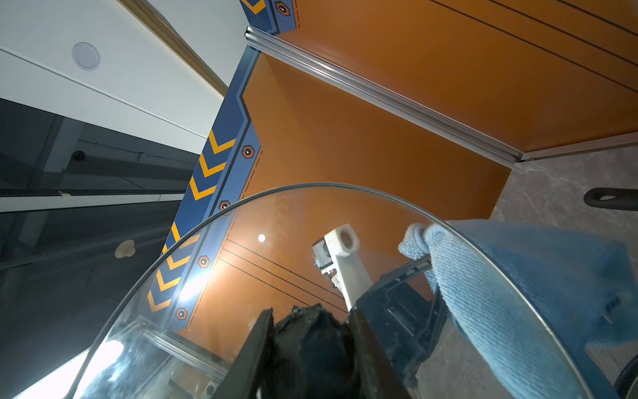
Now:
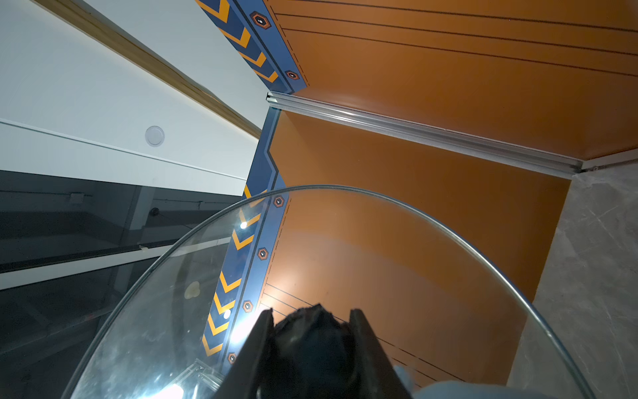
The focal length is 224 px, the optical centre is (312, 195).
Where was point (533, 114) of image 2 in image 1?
[502, 100]
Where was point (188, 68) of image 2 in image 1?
out of view
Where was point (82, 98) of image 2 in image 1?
out of view
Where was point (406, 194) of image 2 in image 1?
[378, 163]
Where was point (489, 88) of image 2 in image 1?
[476, 65]
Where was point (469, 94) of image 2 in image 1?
[457, 69]
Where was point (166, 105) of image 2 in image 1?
[104, 20]
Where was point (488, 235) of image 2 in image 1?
[441, 208]
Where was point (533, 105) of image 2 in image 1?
[506, 90]
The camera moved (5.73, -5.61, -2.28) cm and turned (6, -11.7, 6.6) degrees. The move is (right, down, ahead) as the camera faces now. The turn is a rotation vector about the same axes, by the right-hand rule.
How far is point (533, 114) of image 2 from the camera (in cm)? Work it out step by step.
Match in image 1: (502, 100)
Lens distortion: small, but non-square pixels can throw off triangulation
Depth: about 47.5 cm
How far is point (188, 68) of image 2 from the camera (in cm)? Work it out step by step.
Match in image 1: out of view, so can't triangulate
Depth: about 161.4 cm
